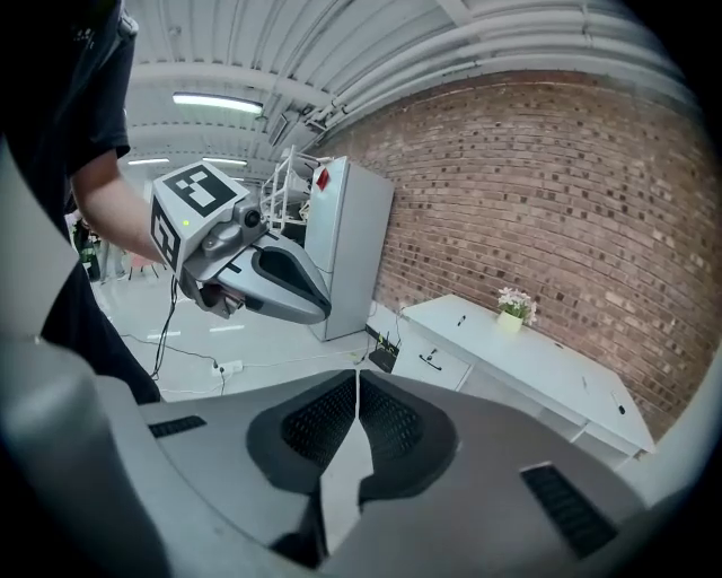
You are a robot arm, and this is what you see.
The estimated depth of the surface at <274, 146> from the camera is 9 ft.
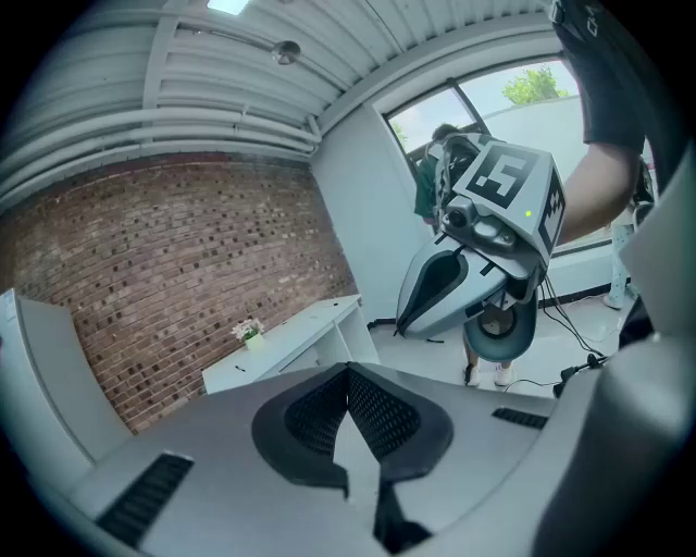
The estimated depth of the surface at <215, 214> from the camera is 4 ft.
